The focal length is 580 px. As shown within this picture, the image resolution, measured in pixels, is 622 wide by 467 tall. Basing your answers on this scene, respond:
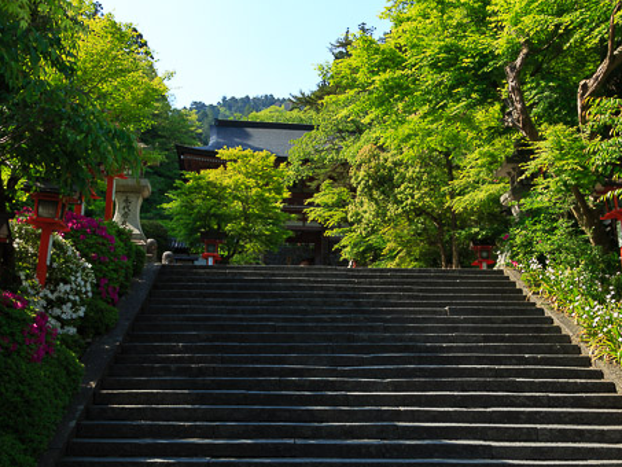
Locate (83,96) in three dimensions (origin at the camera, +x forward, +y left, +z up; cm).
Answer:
(572, 223, 134)

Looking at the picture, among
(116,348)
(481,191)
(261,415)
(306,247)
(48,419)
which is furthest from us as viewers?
(306,247)

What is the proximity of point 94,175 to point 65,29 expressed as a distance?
154 cm

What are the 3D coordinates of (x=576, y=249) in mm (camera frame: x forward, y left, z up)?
(10600, -4909, -292)

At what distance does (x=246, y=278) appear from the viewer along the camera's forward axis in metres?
10.9

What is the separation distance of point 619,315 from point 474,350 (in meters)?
1.99

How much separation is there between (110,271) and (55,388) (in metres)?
3.50

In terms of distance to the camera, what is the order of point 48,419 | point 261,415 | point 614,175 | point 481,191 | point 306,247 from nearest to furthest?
point 48,419, point 261,415, point 614,175, point 481,191, point 306,247

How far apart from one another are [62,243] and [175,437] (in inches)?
145

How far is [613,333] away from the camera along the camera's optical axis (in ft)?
24.7

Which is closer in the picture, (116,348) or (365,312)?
(116,348)

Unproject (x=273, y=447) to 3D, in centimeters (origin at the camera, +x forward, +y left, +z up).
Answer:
(576, 36, -211)

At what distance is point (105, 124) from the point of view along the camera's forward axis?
5643 mm

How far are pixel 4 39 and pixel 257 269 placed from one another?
6968 mm

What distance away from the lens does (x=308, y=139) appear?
20.3 meters

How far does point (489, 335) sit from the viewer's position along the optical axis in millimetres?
8475

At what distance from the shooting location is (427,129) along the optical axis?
13.1 metres

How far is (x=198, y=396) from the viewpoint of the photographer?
6.68m

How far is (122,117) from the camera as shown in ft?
41.9

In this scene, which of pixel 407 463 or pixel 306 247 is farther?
pixel 306 247

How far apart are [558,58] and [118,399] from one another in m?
11.0

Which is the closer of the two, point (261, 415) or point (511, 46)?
point (261, 415)

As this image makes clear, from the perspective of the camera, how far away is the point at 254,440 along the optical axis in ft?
19.5
